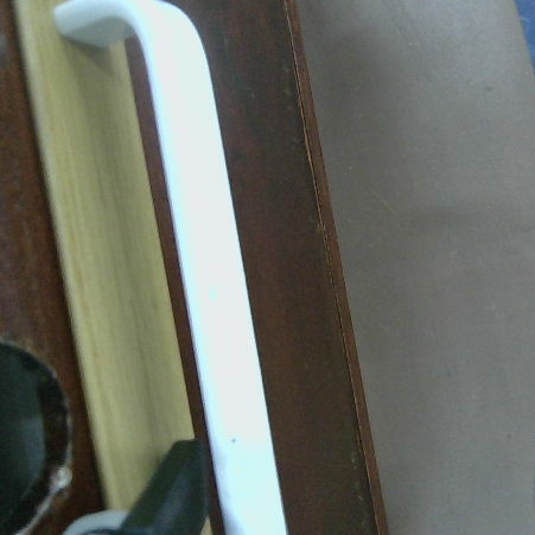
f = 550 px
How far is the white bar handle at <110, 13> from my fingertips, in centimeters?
Around 13.1 centimeters.
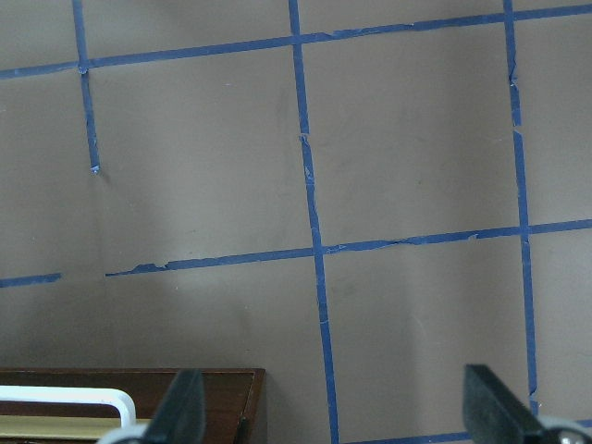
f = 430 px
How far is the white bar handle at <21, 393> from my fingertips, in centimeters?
Around 31.5 centimeters.
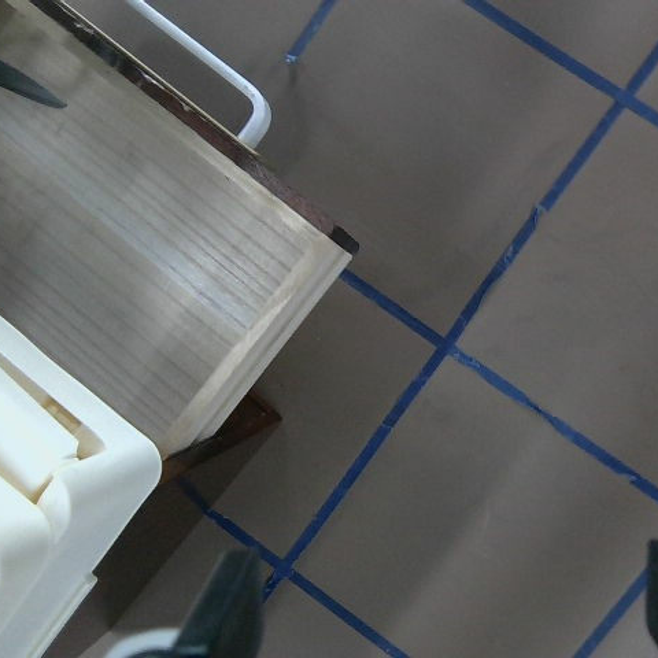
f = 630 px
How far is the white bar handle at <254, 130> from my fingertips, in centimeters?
Around 30.3 centimeters.
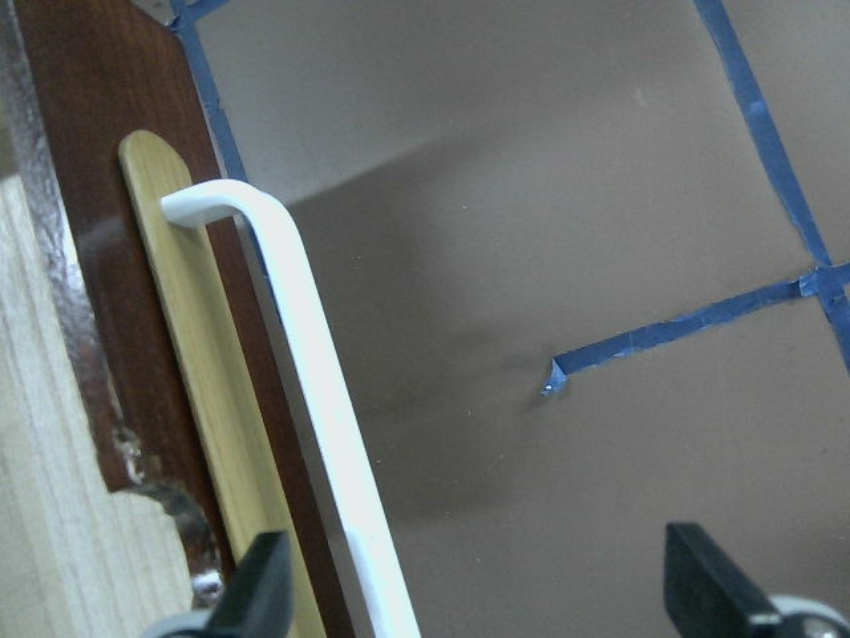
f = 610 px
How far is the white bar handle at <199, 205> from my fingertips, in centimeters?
Around 11.5 centimeters.
